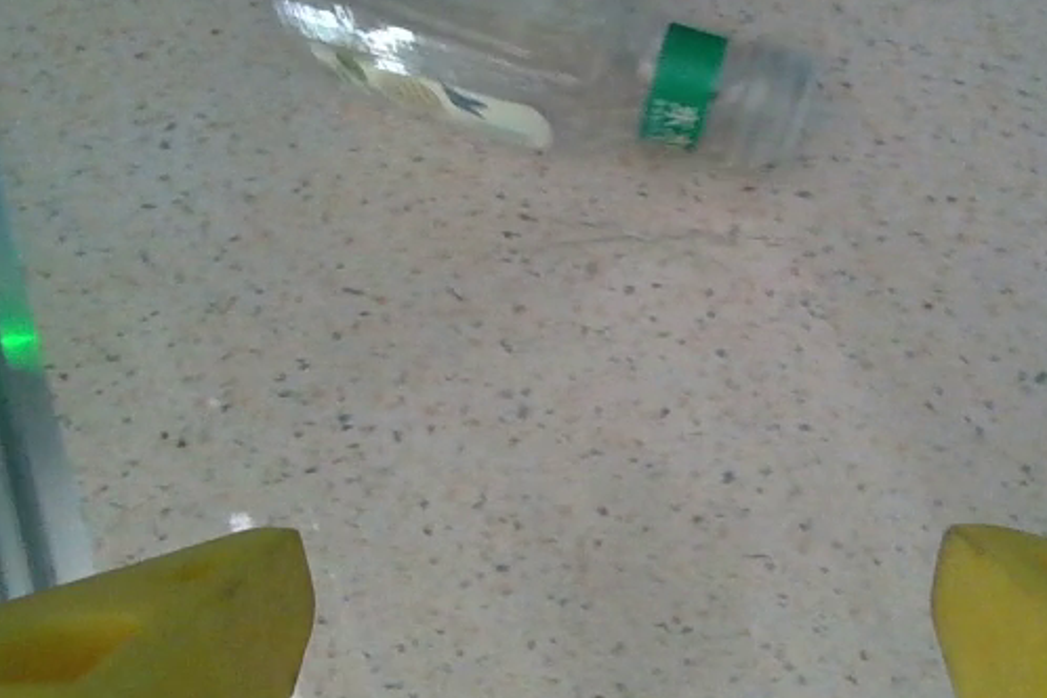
Find the depth of the label at <692, 55>. Give it in inches. Roughly is fine. Digits only.
Answer:
10
